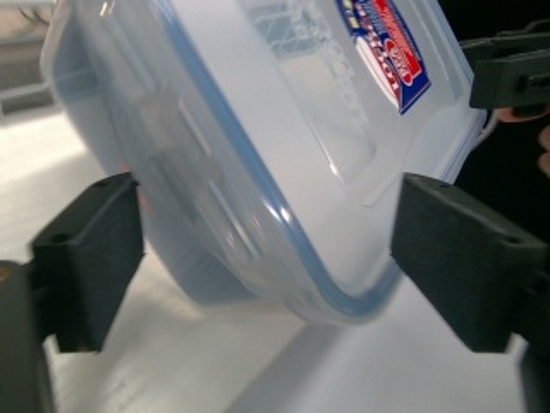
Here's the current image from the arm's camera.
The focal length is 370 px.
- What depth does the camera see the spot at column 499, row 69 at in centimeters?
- 18.3 cm.
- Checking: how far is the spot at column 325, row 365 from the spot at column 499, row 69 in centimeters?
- 29.3 cm.
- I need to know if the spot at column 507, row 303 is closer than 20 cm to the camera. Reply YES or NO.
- YES.
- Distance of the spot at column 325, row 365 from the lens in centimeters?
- 36.9 cm.
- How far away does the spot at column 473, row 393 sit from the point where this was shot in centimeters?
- 42.2 cm.
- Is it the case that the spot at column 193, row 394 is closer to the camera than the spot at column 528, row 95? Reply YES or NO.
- NO.
